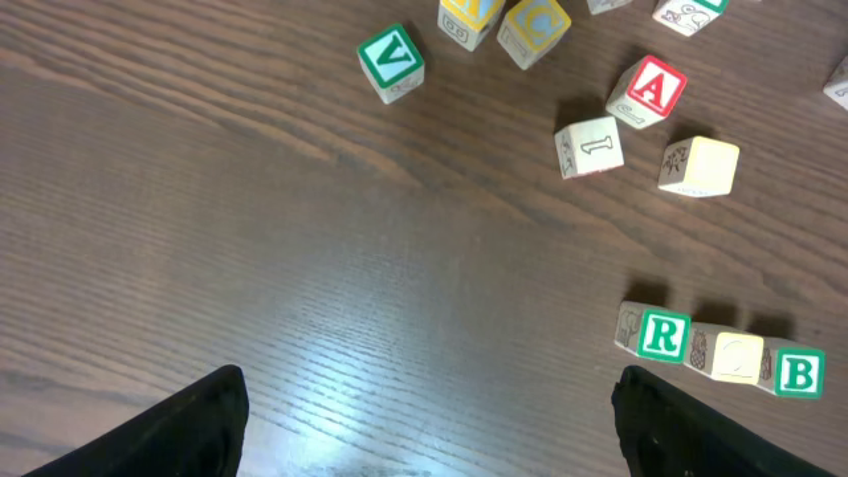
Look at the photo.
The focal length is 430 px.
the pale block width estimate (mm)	37
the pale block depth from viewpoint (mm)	255
